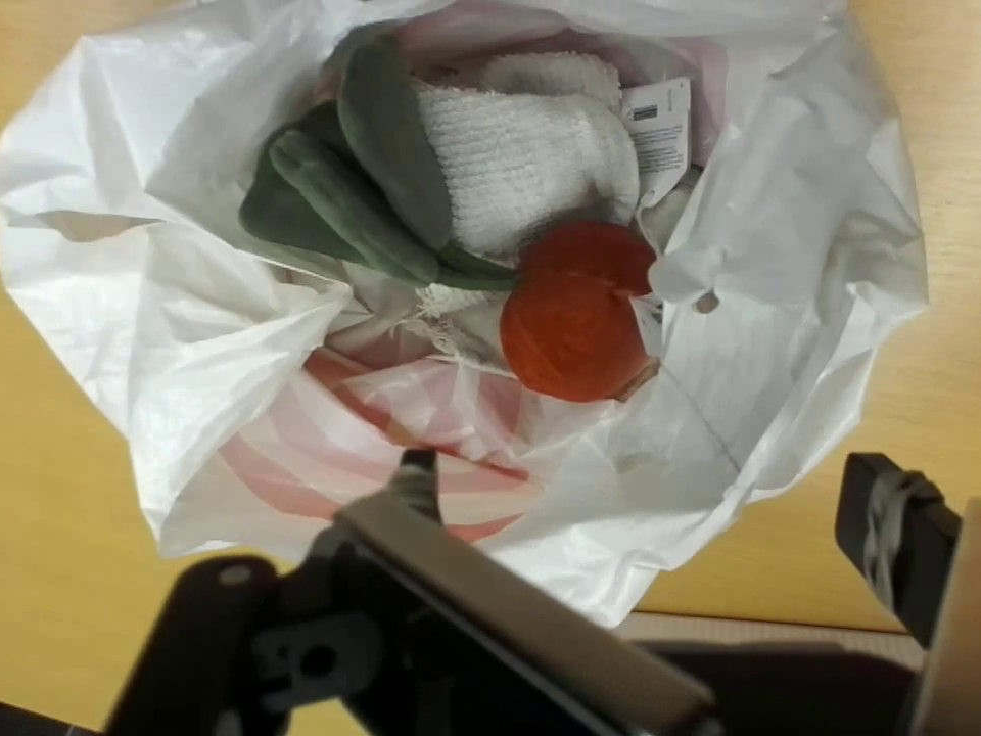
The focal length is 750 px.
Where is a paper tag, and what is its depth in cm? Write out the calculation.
Pixel: (657, 103)
Opposite edges: (656, 83), (656, 201)
Span in pixels = 201 - 83 = 118 px
Physical span ~ 4.7 cm
Distance = focal length * physical span / span in pixels = 750 * 4.7 / 118 = 29.9 cm
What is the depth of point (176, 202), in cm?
31.2
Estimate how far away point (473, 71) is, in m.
0.313
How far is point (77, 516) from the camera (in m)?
0.649
